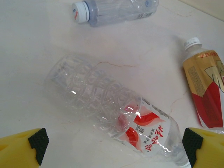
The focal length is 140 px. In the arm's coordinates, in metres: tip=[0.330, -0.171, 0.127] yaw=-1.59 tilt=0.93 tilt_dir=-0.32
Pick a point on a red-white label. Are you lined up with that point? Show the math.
Red-white label: at (148, 128)
Spot straight below the gripper: (85, 140)
Offset right in the image ≈ 0.061 m
Offset up in the image ≈ 0.011 m
Image right, in the arm's axes = (cos(yaw), sin(yaw)) = (cos(-1.59), sin(-1.59)) = (-0.019, -1.000)
Image up, in the arm's axes = (-sin(yaw), cos(yaw)) = (1.000, -0.019)
Move = offset right × image right + offset up × image up = 0.061 × (-0.019, -1.000) + 0.011 × (1.000, -0.019) = (0.010, -0.061) m
New position = tip + move = (0.330, -0.171) + (0.010, -0.061) = (0.340, -0.232) m
Distance to move = √(0.010² + (-0.061)²) = 0.062 m
Lined up (within 0.02 m)? 0.062 ≥ 0.02, so no
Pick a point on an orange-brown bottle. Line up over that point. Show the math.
Orange-brown bottle: at (206, 91)
Spot straight below the gripper: (85, 140)
Offset right in the image ≈ 0.200 m
Offset up in the image ≈ 0.080 m
Image right, in the arm's axes = (cos(yaw), sin(yaw)) = (cos(-1.59), sin(-1.59)) = (-0.019, -1.000)
Image up, in the arm's axes = (-sin(yaw), cos(yaw)) = (1.000, -0.019)
Move = offset right × image right + offset up × image up = 0.200 × (-0.019, -1.000) + 0.080 × (1.000, -0.019) = (0.076, -0.202) m
New position = tip + move = (0.330, -0.171) + (0.076, -0.202) = (0.406, -0.373) m
Distance to move = √(0.076² + (-0.202)²) = 0.216 m
Lined up already (within 0.02 m)? 0.216 ≥ 0.02, so no
